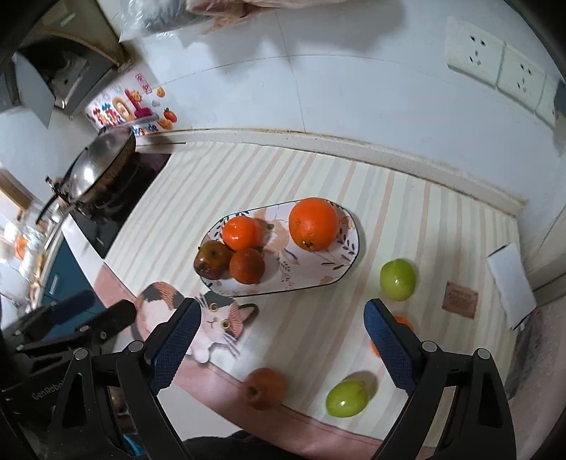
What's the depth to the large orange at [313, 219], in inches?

11.9 in

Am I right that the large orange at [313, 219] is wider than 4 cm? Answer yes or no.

yes

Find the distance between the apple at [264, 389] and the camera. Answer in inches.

9.2 in

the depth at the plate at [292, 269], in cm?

35.5 cm

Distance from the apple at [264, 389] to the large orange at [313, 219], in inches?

9.4 in

